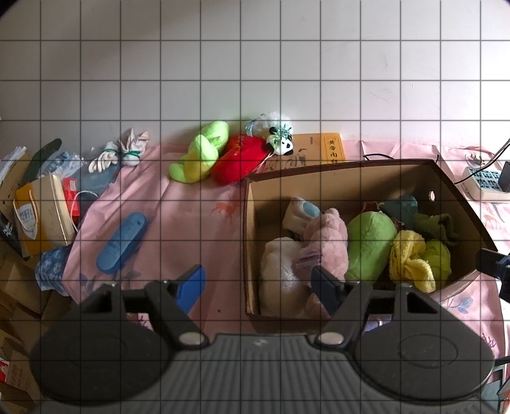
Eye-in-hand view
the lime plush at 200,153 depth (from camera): 18 inches
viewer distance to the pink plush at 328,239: 8 inches
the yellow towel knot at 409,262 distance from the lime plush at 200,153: 17 inches
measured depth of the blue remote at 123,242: 16 inches
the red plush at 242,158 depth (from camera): 19 inches
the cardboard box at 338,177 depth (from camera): 14 inches
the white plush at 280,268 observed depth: 10 inches
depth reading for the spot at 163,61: 19 inches
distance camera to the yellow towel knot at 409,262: 10 inches
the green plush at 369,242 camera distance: 11 inches
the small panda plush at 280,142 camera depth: 20 inches
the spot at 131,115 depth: 23 inches
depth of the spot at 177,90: 21 inches
